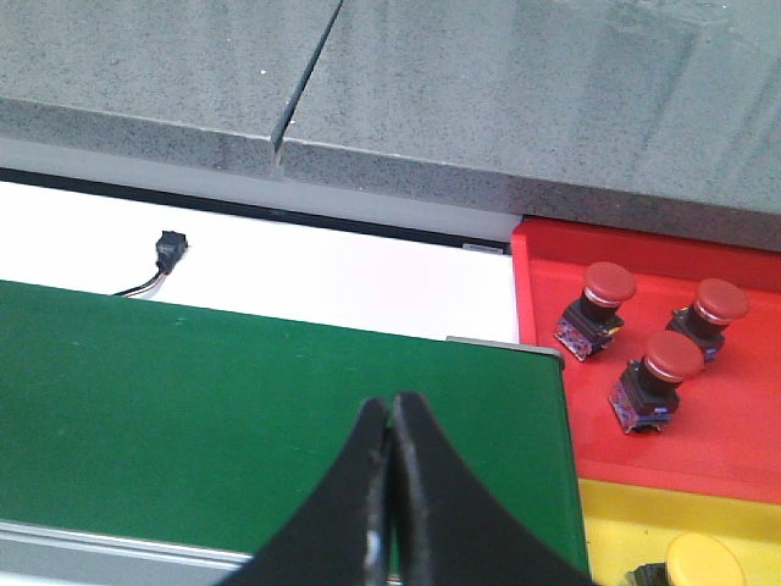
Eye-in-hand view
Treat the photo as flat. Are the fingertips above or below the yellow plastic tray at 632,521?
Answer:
In the photo, the fingertips are above the yellow plastic tray at 632,521.
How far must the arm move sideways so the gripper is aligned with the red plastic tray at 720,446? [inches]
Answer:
9.2 inches to the right, more or less.
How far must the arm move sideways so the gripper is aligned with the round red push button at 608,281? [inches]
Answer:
6.1 inches to the right, more or less.
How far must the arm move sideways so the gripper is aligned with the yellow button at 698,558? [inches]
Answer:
5.9 inches to the right, more or less.
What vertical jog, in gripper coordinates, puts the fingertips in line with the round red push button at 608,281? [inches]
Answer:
The gripper should go 3.3 inches down.
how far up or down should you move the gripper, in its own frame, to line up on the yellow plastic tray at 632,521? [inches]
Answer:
Move the gripper 8.2 inches down.
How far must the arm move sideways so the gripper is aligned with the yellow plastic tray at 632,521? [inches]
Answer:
6.0 inches to the right, more or less.
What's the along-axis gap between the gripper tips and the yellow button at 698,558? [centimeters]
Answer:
Still 13.5 centimeters.
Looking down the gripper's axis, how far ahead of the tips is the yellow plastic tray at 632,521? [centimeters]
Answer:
21.1 centimeters from the fingertips.
